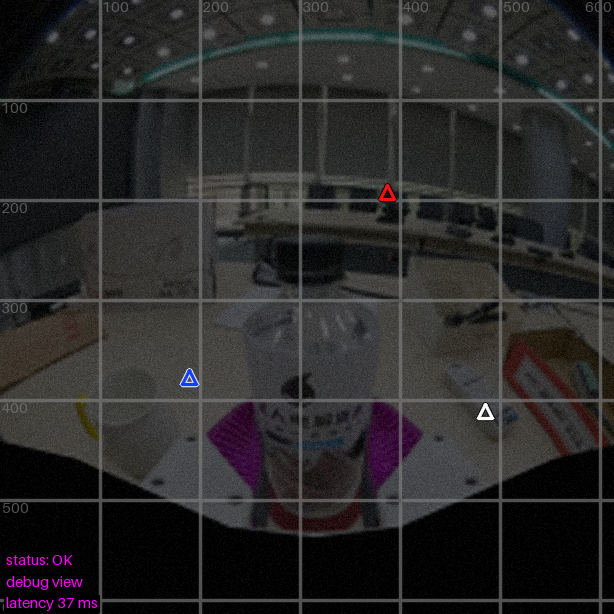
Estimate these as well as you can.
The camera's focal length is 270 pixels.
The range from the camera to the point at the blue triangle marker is 0.341 meters.
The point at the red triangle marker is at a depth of 4.512 meters.
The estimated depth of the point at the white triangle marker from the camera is 0.250 meters.
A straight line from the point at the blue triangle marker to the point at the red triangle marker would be 4.992 meters long.
